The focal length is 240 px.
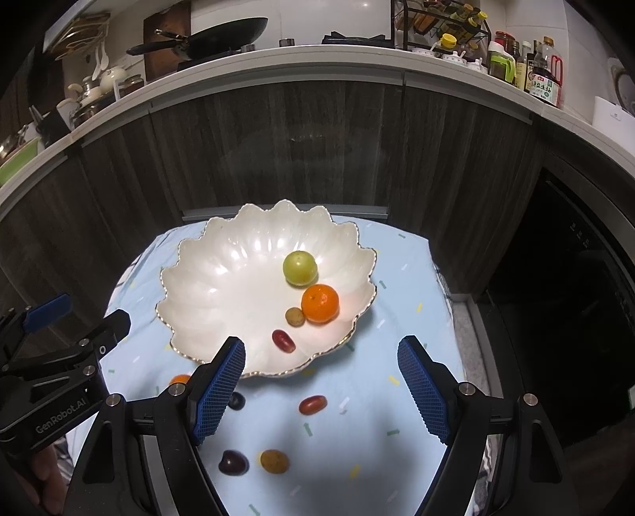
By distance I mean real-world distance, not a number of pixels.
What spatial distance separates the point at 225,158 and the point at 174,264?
0.285 m

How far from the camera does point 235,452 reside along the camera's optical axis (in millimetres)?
188

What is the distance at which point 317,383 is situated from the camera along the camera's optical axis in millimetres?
256

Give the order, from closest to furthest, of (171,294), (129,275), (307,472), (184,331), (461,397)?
(461,397) → (307,472) → (184,331) → (171,294) → (129,275)

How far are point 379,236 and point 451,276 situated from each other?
48.5 centimetres

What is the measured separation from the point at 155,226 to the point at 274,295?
60.5cm

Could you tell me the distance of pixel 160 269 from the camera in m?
0.381

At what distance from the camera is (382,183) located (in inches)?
21.45

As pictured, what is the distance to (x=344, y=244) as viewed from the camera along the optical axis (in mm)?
349

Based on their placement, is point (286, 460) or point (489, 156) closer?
point (286, 460)

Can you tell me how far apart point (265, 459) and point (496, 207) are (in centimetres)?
74.9

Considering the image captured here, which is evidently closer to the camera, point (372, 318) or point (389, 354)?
point (389, 354)

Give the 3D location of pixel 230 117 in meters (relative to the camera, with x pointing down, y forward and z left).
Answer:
(-0.343, 0.433, 0.198)

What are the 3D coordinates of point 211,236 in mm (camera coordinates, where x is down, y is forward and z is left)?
(-59, 361, 175)

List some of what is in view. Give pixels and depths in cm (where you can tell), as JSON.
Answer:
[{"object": "dark cherry", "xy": [233, 462], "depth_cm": 17.4}, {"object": "yellow-brown fruit", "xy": [274, 461], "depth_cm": 17.8}, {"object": "black wok", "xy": [214, 38]}, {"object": "red grape tomato", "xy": [313, 404], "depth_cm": 22.8}]

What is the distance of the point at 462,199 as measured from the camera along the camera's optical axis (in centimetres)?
54.3

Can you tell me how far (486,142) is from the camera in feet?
1.371

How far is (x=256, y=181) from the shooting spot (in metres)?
0.555
